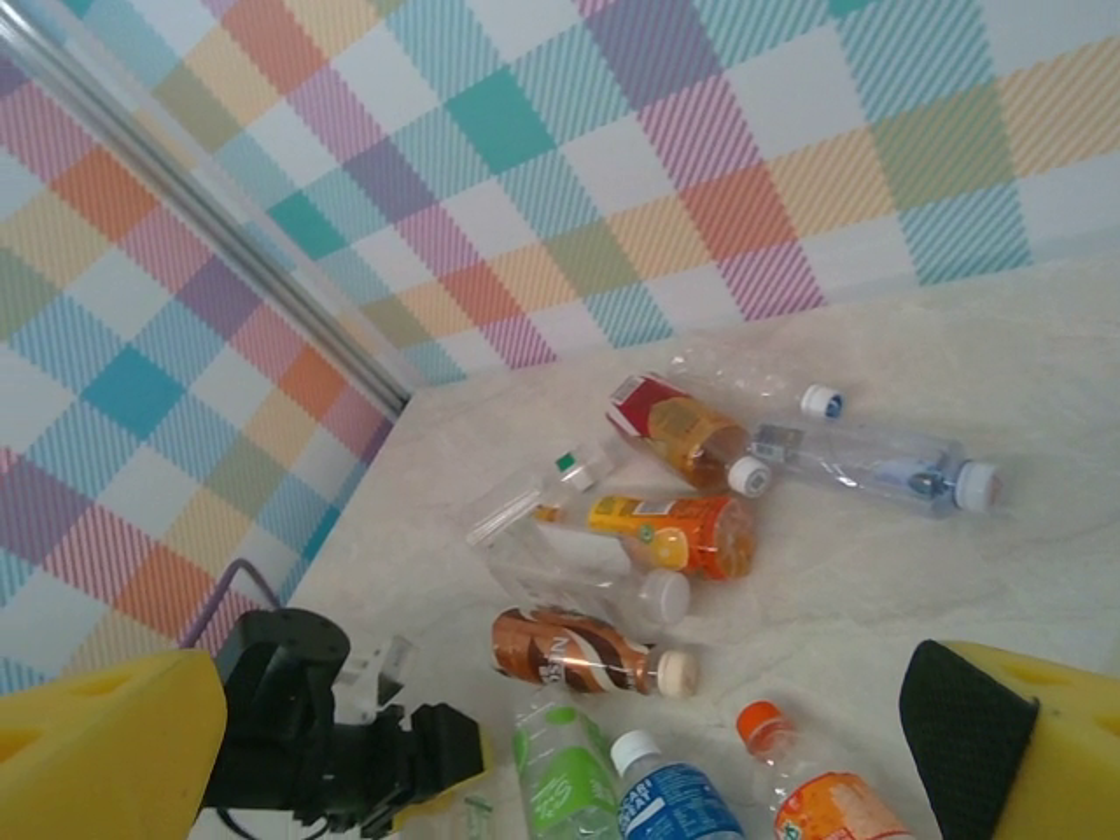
For the white cap @ <977, 480>, the width is 2.7 cm.
Seen from the camera, the white cap @ <977, 480> lies at a depth of 43.7 cm.
